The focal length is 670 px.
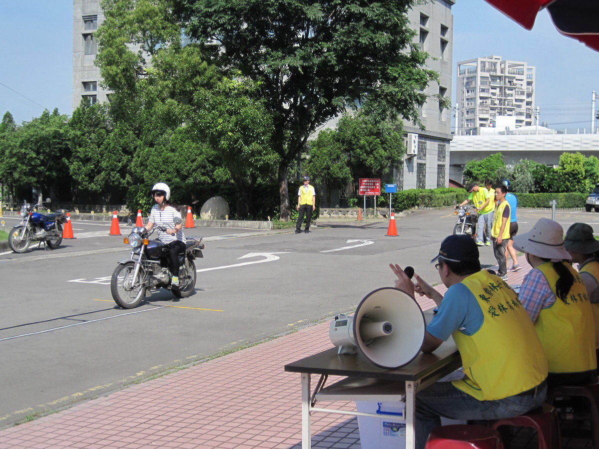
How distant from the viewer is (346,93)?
23.5m

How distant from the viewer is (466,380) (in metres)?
3.58

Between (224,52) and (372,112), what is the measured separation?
6041 mm

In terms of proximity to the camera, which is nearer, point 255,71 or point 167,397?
point 167,397

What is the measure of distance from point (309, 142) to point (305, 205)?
1799 cm

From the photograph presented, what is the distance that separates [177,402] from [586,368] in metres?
3.34

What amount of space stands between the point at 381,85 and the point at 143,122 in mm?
18423

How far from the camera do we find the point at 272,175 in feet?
85.0

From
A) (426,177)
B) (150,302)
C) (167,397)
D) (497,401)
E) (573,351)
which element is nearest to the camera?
(497,401)

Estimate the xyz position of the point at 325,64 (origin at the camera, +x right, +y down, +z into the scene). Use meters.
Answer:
(0.92, -5.57, 23.16)

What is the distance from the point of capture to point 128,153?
127ft

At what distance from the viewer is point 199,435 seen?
195 inches

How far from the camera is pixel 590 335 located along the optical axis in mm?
4195

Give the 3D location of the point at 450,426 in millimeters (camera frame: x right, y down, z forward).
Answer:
(770, 1029, 3387)

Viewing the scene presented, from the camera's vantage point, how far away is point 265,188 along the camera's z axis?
2673 cm

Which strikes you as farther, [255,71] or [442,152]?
[442,152]

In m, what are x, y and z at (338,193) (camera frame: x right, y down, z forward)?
(2.49, -1.96, 42.53)

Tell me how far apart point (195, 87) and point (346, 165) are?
16.8 meters

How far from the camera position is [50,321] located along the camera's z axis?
29.5ft

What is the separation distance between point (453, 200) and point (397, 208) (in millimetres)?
7184

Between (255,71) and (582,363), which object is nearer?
(582,363)

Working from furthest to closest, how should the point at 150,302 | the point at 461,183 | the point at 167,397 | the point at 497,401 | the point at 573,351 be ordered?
1. the point at 461,183
2. the point at 150,302
3. the point at 167,397
4. the point at 573,351
5. the point at 497,401

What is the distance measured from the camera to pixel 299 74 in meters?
24.0
